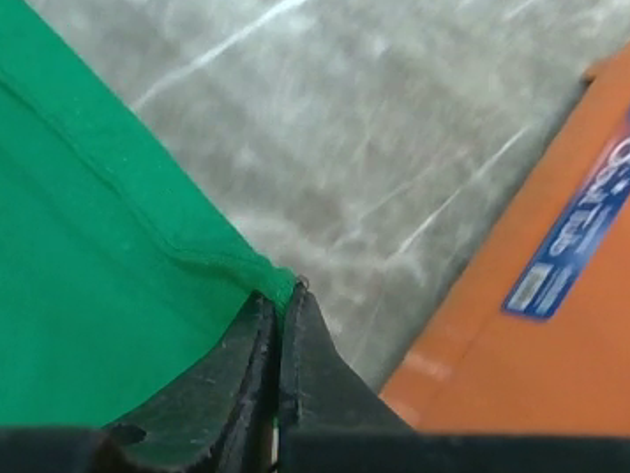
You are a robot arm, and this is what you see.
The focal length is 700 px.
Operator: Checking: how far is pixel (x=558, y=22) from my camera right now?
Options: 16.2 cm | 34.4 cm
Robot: 34.4 cm
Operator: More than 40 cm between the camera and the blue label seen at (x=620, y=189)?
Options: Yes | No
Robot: No
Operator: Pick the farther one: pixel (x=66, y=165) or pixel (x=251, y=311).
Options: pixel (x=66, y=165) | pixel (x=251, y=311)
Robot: pixel (x=66, y=165)
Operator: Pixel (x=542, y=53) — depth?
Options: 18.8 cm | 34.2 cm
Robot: 34.2 cm
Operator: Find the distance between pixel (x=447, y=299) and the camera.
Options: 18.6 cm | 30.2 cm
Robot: 30.2 cm
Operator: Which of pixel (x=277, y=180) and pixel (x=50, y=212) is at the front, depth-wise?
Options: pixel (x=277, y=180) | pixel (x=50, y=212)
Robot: pixel (x=50, y=212)
